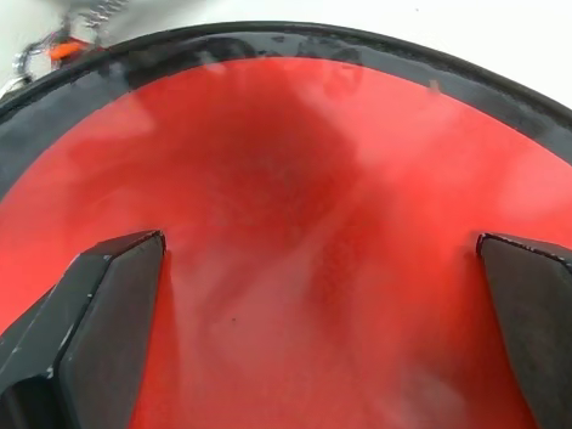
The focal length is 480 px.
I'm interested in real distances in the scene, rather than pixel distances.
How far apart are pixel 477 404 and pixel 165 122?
0.330ft

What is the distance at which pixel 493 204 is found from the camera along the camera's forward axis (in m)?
0.120

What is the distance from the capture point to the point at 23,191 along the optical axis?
115 millimetres

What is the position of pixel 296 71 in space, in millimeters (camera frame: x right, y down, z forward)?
(3, -43, 142)

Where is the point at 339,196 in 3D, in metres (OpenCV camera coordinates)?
(0.013, -0.005, 0.120)

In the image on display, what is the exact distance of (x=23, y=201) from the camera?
114 millimetres

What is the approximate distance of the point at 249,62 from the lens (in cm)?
14.3

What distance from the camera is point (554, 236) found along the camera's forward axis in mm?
114

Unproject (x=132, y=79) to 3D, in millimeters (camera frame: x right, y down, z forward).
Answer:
(-44, -39, 136)

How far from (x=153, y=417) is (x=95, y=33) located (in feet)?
0.432

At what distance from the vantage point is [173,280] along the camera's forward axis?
105mm

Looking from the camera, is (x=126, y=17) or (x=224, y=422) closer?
(x=224, y=422)

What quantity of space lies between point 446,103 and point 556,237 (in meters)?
0.049

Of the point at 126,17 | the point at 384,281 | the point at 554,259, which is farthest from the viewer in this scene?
the point at 126,17

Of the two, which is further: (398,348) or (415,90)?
(415,90)

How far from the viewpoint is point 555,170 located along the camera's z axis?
127mm

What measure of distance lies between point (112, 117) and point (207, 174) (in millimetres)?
32

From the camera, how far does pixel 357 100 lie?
13.8 centimetres

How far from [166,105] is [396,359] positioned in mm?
89

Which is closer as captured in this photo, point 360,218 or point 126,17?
point 360,218

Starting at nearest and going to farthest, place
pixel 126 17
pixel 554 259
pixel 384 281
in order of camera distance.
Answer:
pixel 554 259 → pixel 384 281 → pixel 126 17

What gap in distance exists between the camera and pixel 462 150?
130mm
